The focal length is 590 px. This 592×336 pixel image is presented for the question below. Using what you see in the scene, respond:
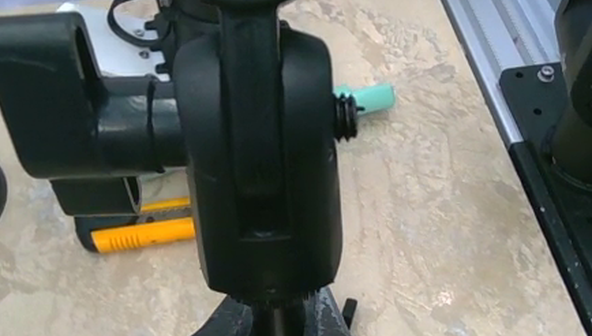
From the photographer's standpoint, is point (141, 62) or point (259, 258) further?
point (141, 62)

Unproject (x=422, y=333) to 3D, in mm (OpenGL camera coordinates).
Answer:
(79, -104, -360)

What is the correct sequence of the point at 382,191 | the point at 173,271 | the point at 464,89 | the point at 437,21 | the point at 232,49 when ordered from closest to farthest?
the point at 232,49
the point at 173,271
the point at 382,191
the point at 464,89
the point at 437,21

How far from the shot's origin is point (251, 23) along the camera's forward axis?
3.20 inches

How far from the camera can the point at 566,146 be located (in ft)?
1.283

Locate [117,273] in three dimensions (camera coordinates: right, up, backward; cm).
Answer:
(-11.9, -7.1, -39.3)

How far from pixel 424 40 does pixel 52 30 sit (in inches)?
18.38

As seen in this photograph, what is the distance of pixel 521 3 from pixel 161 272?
0.399 metres

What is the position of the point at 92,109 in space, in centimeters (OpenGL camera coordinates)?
(-3.2, 0.9, -9.5)

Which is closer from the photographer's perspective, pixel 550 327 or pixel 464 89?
pixel 550 327

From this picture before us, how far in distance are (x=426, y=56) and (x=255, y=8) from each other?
45.2 centimetres

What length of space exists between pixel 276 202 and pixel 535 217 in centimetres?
36.3

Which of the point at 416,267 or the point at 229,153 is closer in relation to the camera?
the point at 229,153

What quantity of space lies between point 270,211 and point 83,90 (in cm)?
3.5

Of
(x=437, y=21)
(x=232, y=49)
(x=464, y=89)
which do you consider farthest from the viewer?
(x=437, y=21)

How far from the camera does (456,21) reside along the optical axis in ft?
1.753

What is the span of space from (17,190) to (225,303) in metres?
0.368

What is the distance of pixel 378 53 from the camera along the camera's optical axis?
0.515 m

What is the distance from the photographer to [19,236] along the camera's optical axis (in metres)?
0.413

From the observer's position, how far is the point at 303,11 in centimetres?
55.2

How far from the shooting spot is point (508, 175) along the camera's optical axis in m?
0.430

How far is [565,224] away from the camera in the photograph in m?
0.394

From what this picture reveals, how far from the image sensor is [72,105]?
9.4 cm
